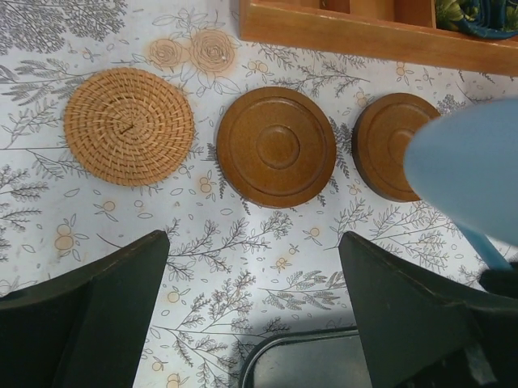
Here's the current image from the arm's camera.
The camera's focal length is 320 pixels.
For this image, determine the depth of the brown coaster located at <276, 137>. around 28 centimeters
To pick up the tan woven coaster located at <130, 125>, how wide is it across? around 10 centimeters
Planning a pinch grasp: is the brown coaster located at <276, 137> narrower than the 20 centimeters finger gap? yes
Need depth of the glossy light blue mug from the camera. around 17 centimeters
